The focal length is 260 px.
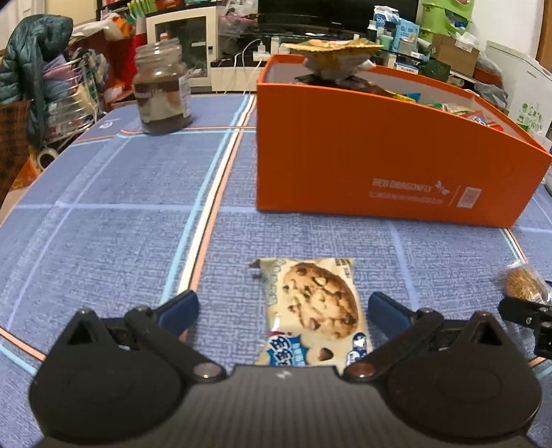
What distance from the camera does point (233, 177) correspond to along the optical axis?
25.1 cm

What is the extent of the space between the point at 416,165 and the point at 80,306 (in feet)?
0.87

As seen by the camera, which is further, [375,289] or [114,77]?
[114,77]

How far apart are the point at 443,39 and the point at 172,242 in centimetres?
183.7

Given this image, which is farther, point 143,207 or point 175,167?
point 175,167

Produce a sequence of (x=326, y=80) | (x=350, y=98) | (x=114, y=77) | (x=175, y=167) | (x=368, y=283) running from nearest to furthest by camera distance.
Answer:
(x=350, y=98) < (x=368, y=283) < (x=326, y=80) < (x=175, y=167) < (x=114, y=77)

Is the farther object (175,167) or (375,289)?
(175,167)

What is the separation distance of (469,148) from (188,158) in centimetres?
27.4

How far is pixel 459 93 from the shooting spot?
262 mm

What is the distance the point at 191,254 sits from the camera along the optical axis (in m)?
0.18

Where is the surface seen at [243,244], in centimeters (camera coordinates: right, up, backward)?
(-2.4, -1.5, -19.1)

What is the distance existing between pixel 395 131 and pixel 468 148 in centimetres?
6.6

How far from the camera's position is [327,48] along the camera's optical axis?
0.15 meters

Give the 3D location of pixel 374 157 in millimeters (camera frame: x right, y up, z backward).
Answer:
(69, 47, -171)

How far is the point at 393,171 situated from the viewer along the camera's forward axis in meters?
0.18

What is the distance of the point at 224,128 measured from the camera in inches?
13.16

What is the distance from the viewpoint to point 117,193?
0.23 metres

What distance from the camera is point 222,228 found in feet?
0.66

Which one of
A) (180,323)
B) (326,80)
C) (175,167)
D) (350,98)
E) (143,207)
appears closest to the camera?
(180,323)

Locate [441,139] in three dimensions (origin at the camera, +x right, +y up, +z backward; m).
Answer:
(0.117, 0.061, -0.153)

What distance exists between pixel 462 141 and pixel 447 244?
9.0cm

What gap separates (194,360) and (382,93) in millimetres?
209

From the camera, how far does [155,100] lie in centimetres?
29.2
